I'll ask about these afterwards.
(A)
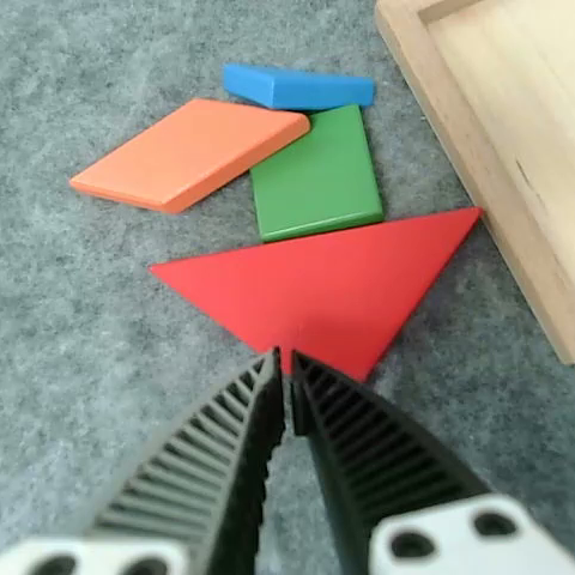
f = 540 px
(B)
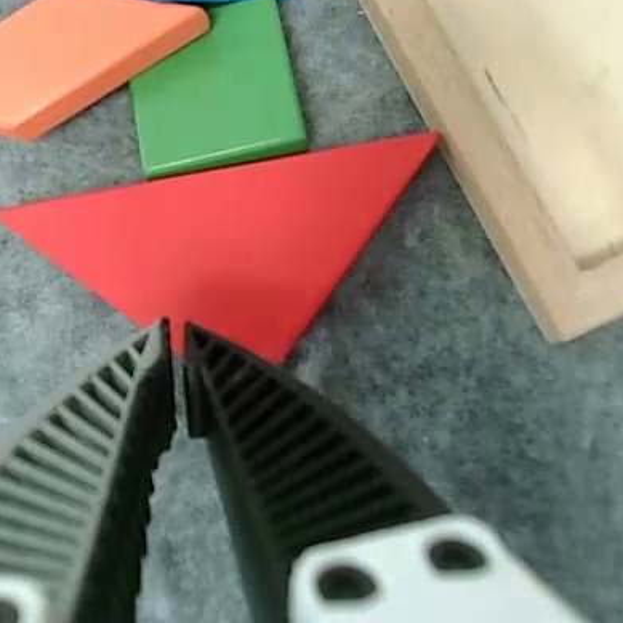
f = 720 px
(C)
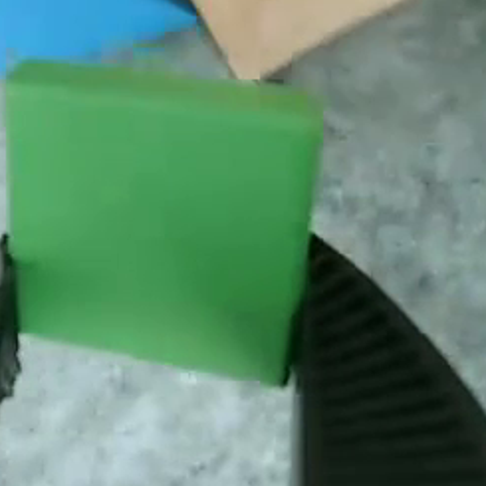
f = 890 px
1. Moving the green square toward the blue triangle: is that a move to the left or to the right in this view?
left
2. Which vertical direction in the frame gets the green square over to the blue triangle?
up
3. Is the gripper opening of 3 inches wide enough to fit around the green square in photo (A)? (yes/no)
yes
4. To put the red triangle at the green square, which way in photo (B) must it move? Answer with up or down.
up
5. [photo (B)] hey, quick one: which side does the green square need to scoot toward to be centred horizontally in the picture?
right
